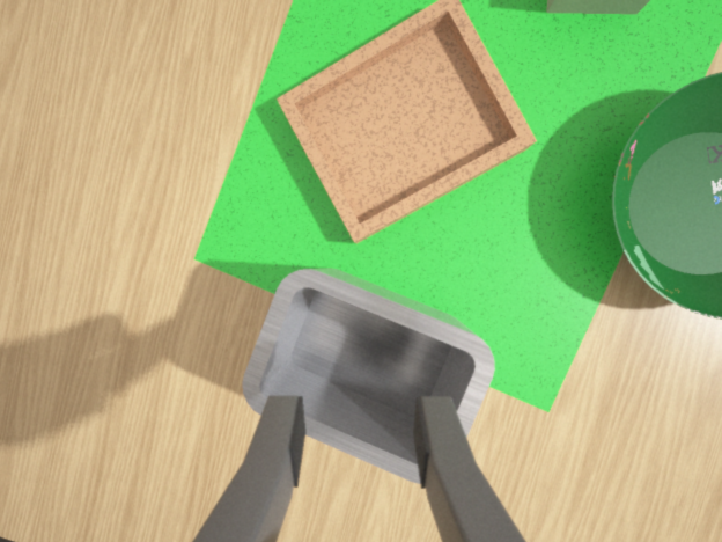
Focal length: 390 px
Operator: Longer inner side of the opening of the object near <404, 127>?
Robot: 10 cm
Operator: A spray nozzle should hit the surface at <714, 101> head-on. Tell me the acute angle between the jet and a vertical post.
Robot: 49 deg
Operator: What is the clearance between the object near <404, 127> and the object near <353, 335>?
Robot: 2 cm
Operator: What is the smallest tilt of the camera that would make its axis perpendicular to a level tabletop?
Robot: 4 deg
